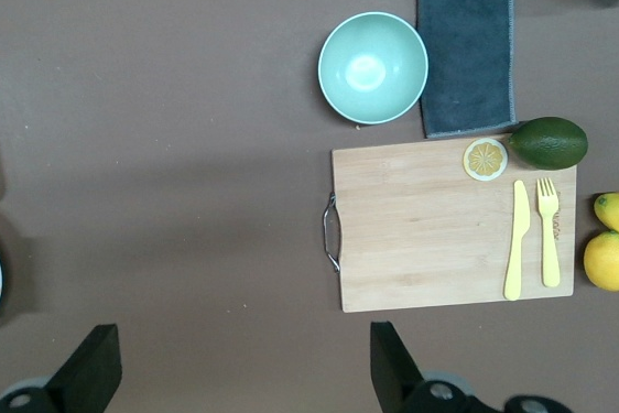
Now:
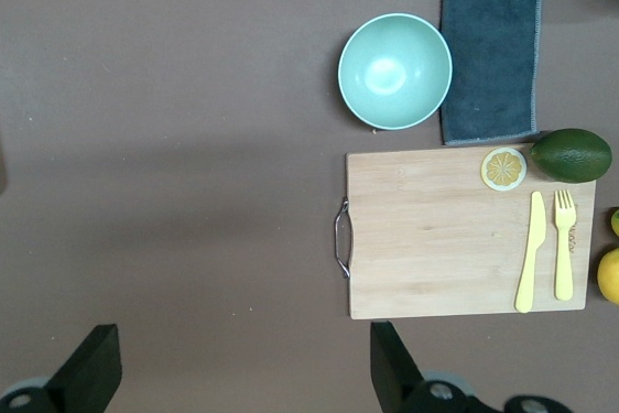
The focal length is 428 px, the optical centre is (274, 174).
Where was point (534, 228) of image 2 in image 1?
[519, 216]
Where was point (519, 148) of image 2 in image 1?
[499, 138]
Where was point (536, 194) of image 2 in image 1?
[519, 183]
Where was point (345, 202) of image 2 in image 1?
[332, 197]
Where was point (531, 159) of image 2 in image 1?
[511, 148]
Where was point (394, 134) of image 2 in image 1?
[377, 129]
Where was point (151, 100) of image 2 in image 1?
[141, 105]
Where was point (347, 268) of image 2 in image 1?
[337, 262]
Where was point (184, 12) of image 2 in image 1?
[170, 19]
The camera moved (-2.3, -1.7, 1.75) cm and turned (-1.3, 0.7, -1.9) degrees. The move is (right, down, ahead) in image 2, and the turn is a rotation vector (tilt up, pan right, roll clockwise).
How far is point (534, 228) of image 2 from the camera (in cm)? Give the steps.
In image 1: (519, 216)
Lens distortion: small
With the camera's turn undone = (519, 216) rotated by (1.3, -0.7, 1.9) degrees = (510, 214)
Parallax in x = 510 - 534 = -24 px
Pixels from centre = 510 - 274 = 236 px
Depth = (focal length × move right - pixels from centre × move ahead) / parallax = (428 × (-2.3) - 236 × 1.75) / (-24) = (-984.4 - 413) / (-24) = -1397.4 / (-24) = 58.2 cm
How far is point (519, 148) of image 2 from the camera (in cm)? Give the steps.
In image 1: (499, 138)
Lens distortion: small
With the camera's turn undone = (499, 138) rotated by (1.3, -0.7, 1.9) degrees = (494, 136)
Parallax in x = 494 - 519 = -25 px
Pixels from centre = 494 - 274 = 220 px
Depth = (focal length × move right - pixels from centre × move ahead) / parallax = (428 × (-2.3) - 220 × 1.75) / (-25) = (-984.4 - 385) / (-25) = -1369.4 / (-25) = 54.8 cm
